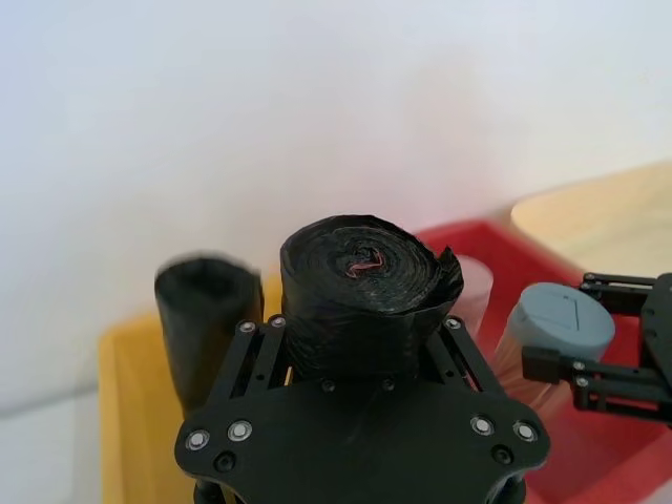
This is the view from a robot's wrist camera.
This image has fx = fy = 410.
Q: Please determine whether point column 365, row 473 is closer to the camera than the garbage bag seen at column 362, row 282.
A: Yes
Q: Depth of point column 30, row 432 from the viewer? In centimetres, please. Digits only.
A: 29.6
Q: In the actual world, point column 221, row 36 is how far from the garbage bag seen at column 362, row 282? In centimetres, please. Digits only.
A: 20.2
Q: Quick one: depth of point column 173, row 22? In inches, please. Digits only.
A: 9.1
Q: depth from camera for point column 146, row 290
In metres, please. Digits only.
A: 0.294
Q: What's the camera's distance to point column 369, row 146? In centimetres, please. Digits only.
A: 33.3
